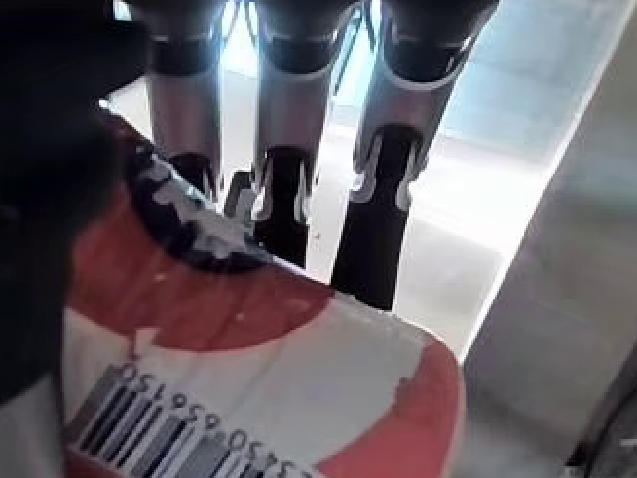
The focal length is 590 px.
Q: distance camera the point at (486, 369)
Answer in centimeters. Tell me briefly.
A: From where the picture was taken, the point at (486, 369) is about 17.0 cm away.
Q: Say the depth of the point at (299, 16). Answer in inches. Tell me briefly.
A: The camera sees the point at (299, 16) at a depth of 3.8 in.
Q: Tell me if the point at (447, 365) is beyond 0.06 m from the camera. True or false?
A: true
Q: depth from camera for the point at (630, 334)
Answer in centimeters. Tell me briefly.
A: Along the camera's viewing axis, the point at (630, 334) is 17.3 cm out.
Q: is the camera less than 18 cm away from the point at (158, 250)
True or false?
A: true
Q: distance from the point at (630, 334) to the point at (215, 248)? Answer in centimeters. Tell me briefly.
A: The point at (630, 334) and the point at (215, 248) are 12.6 cm apart.
